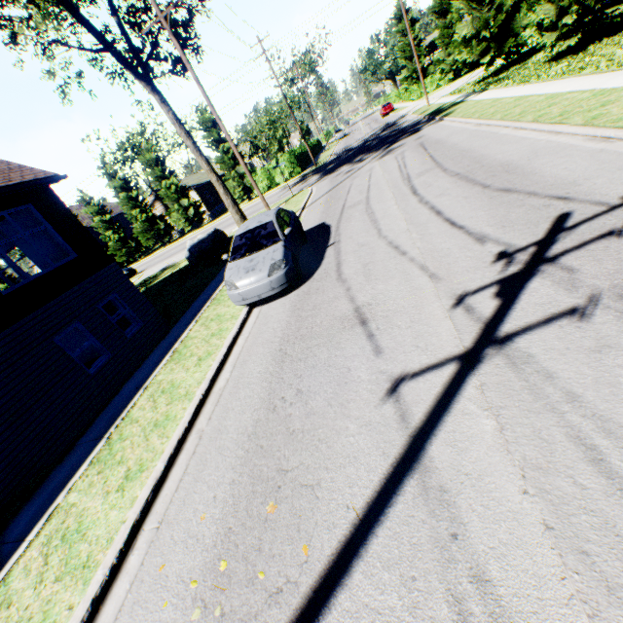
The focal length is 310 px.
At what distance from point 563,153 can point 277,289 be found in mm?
7287

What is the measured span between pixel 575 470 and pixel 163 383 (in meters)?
6.98

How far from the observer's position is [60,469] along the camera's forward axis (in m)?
5.91

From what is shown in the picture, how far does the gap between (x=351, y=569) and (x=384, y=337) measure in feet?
9.50

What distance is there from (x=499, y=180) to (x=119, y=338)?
1325 centimetres

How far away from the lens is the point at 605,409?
102 inches

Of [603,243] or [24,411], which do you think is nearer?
[603,243]

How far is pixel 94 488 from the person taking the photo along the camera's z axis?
4.90m

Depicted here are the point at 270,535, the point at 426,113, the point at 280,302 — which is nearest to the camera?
the point at 270,535

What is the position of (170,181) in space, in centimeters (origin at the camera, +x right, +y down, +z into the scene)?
(-1657, -1531, 3669)

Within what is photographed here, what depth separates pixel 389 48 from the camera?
232 ft

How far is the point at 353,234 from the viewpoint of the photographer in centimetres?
940

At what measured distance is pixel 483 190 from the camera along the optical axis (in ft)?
24.6

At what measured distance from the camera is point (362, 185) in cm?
1459

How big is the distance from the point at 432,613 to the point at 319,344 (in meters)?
3.70

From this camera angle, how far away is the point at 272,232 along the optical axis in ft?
28.3

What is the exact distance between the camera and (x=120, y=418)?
21.3ft

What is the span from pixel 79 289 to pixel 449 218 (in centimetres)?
1209

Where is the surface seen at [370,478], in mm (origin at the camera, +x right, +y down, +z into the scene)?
(578, 1639, 3059)

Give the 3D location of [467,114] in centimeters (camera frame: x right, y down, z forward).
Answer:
(812, -1024, 1619)

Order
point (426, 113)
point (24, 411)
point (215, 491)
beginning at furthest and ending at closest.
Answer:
point (426, 113) → point (24, 411) → point (215, 491)

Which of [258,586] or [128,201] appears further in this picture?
[128,201]

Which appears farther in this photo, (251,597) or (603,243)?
(603,243)
